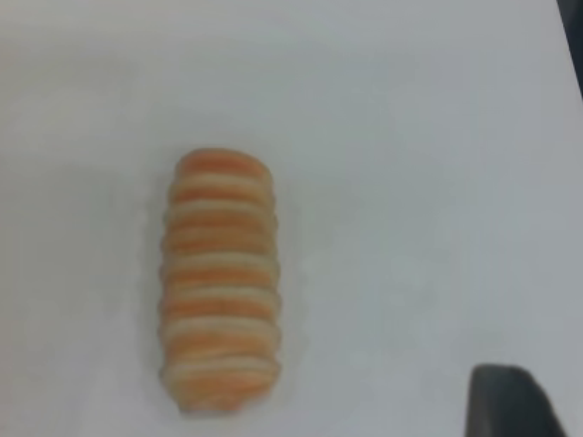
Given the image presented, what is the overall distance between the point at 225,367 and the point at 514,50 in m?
0.30

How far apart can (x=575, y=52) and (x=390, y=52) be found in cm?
25.2

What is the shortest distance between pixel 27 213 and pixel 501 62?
31.5cm

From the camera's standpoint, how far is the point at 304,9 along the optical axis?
56.3 cm

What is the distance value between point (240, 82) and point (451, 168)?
140mm

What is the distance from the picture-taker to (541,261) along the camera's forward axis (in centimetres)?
51.0

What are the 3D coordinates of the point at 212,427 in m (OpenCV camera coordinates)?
(-0.040, 0.107, 0.440)

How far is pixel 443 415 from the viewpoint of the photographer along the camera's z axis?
46.2cm

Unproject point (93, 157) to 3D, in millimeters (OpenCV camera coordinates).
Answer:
(-115, -36, 494)

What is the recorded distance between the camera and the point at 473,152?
0.54m

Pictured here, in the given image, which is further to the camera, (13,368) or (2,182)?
(2,182)

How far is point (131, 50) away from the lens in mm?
529

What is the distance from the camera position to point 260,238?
0.45 m

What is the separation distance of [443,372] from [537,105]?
19.3cm

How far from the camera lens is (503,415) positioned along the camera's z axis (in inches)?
4.27

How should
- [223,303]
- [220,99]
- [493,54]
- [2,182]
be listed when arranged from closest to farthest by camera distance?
[223,303] < [2,182] < [220,99] < [493,54]

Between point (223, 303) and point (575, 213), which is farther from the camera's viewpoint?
point (575, 213)

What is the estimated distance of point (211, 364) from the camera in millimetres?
414

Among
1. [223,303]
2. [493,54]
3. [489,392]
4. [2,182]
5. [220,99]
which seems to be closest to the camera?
[489,392]

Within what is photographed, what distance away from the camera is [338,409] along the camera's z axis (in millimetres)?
454

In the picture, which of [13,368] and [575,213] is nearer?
[13,368]

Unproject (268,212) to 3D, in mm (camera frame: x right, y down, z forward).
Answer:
(-12, -3, 460)
